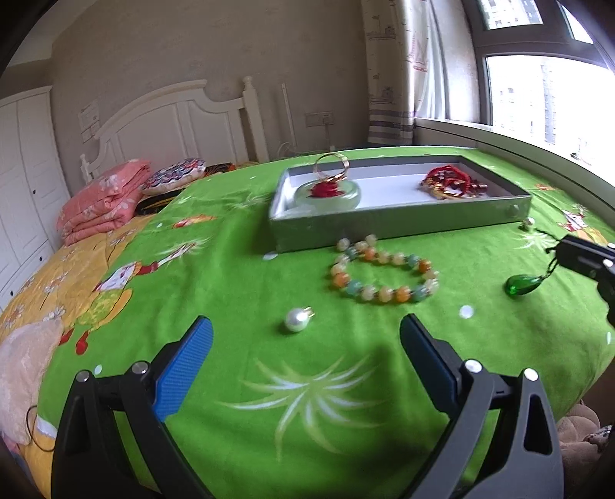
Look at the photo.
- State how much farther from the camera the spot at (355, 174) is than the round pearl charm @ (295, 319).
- 19.8 centimeters
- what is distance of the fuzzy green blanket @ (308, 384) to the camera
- 10.8 centimeters
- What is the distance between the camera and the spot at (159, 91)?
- 103.8 centimeters
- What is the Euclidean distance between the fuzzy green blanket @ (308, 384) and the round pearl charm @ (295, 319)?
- 3.9 centimeters
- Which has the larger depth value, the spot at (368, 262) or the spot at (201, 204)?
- the spot at (201, 204)
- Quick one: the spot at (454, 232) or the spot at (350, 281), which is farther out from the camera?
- the spot at (454, 232)
